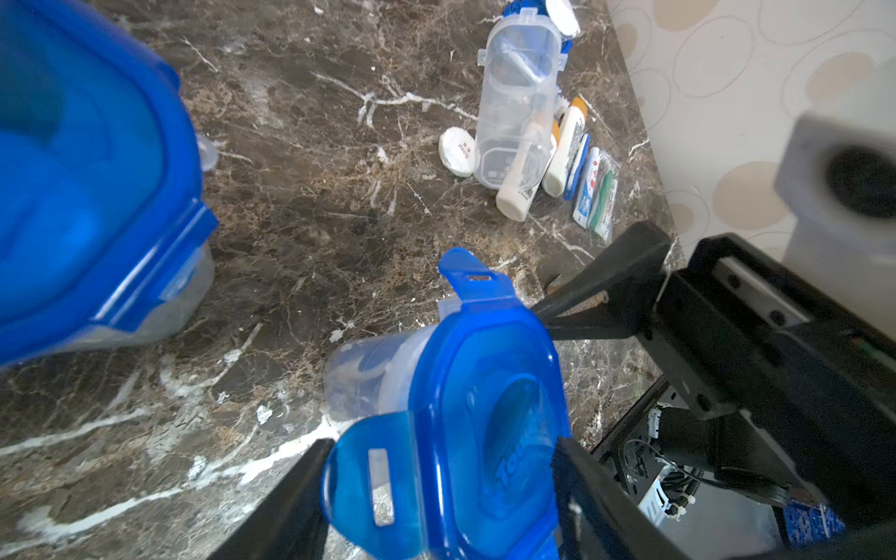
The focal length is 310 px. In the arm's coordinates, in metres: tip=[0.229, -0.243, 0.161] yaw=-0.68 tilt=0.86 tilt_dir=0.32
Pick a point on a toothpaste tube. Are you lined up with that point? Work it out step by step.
Toothpaste tube: pixel (592, 164)
Going straight down, the gripper lands at: (444, 457)
Offset right in the picture: about 0.311 m
Offset up in the picture: about 0.259 m
Picture right, in the arm's axes = (cos(yaw), sin(yaw)) = (cos(-0.68), sin(-0.68)) = (0.778, -0.629)
Picture up, in the arm's axes = (-sin(yaw), cos(yaw)) = (0.629, 0.778)
Move = offset right * picture right + offset up * picture up = 0.311 * (0.778, -0.629) + 0.259 * (0.629, 0.778) = (0.405, 0.006) m
Target = tip + move = (0.229, -0.243) + (0.405, 0.006) = (0.634, -0.237) m
Length of the move = sqrt(0.405^2 + 0.006^2) = 0.405 m
Lined up (within 0.02 m)? 0.405 >= 0.02, so no
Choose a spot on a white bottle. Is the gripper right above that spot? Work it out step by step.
White bottle: pixel (561, 164)
Going straight down, the gripper lands at: (444, 457)
Offset right in the picture: about 0.233 m
Offset up in the picture: about 0.229 m
Picture right, in the arm's axes = (cos(yaw), sin(yaw)) = (cos(-0.68), sin(-0.68)) = (0.778, -0.629)
Picture up, in the arm's axes = (-sin(yaw), cos(yaw)) = (0.629, 0.778)
Move = offset right * picture right + offset up * picture up = 0.233 * (0.778, -0.629) + 0.229 * (0.629, 0.778) = (0.325, 0.032) m
Target = tip + move = (0.229, -0.243) + (0.325, 0.032) = (0.554, -0.211) m
Length of the move = sqrt(0.325^2 + 0.032^2) = 0.327 m
Lined up (within 0.02 m)? 0.327 >= 0.02, so no
